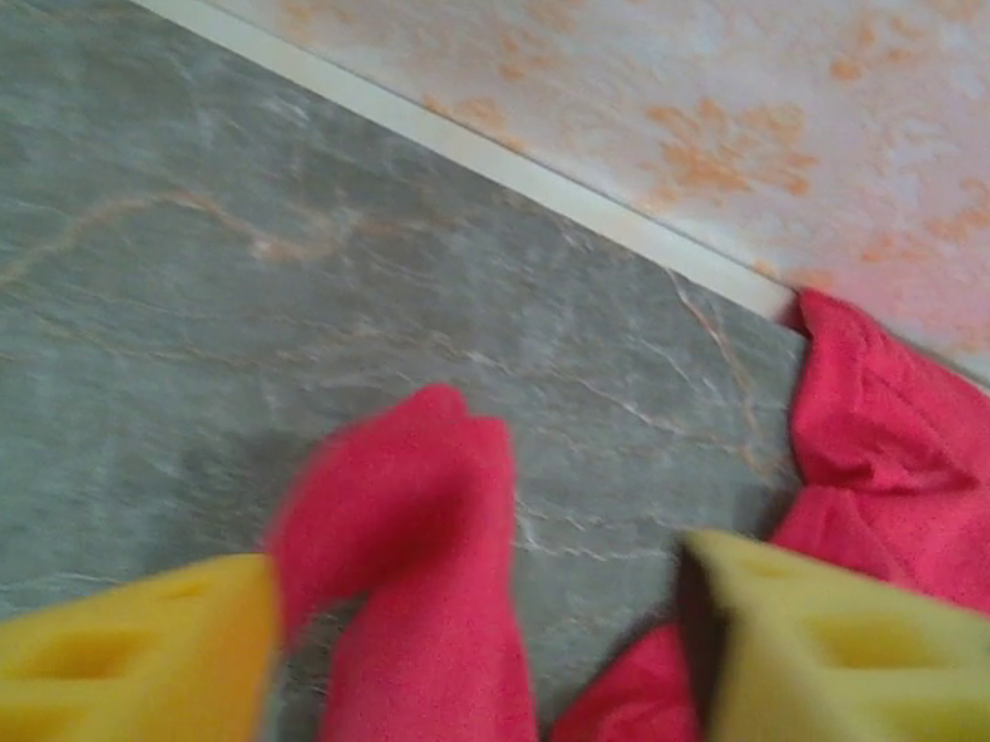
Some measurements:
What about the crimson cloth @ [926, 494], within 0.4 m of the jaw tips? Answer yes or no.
yes

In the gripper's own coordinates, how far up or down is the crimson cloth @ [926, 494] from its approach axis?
down: 0.085 m

